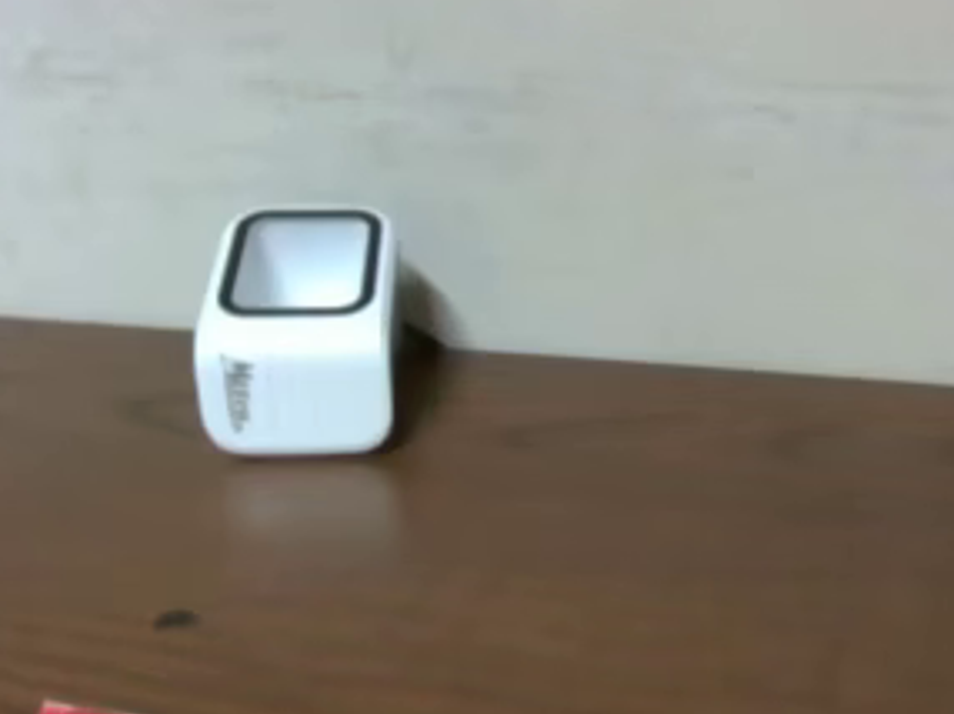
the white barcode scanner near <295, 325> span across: 0.086 m
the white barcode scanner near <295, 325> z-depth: 0.481 m
